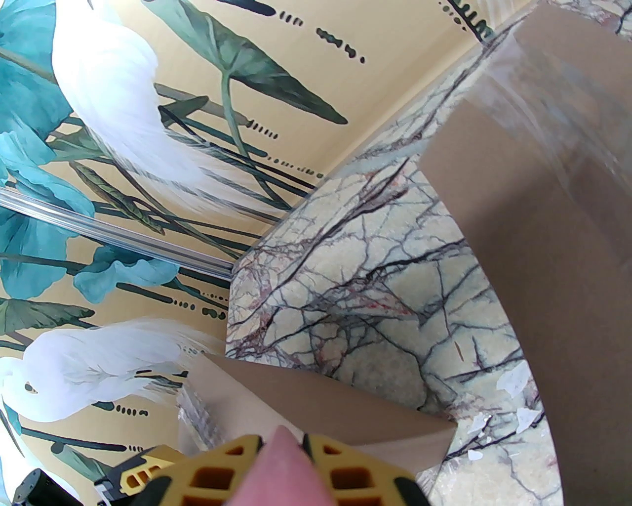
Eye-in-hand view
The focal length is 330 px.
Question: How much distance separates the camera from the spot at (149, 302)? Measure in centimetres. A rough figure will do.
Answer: 74

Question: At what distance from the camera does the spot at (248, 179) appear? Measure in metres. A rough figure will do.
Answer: 0.60

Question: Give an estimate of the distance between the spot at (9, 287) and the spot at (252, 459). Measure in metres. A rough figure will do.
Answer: 0.78

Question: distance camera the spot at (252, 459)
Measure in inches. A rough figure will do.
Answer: 3

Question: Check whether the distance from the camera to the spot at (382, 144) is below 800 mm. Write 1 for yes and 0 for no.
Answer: 1

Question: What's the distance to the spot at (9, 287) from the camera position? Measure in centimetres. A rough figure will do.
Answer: 54

